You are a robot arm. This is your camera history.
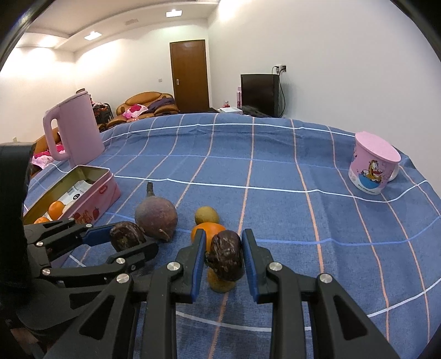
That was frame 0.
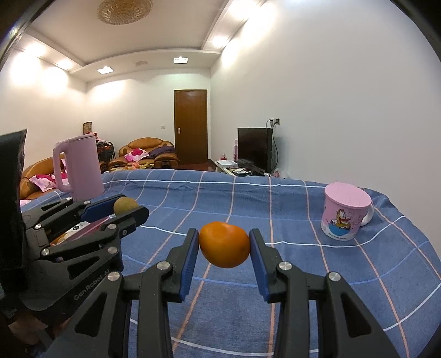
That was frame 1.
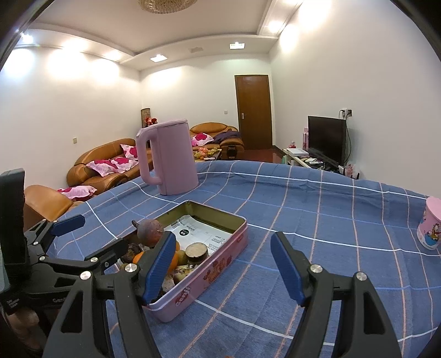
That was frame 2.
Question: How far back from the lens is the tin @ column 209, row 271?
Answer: 0.203 m.

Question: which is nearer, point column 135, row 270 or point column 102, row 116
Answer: Point column 135, row 270.

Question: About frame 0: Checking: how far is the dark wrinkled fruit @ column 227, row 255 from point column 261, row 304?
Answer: 0.064 m.

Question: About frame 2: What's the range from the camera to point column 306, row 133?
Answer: 2.039 m.

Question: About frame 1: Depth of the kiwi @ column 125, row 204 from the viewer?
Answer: 0.145 m.

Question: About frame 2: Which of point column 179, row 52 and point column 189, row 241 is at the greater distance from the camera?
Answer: Point column 179, row 52.

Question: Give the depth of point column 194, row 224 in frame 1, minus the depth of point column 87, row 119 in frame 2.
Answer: -1.779 m.

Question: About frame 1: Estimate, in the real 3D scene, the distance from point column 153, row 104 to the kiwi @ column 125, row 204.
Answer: 4.513 m.

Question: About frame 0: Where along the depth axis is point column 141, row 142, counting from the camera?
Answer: 0.406 m.

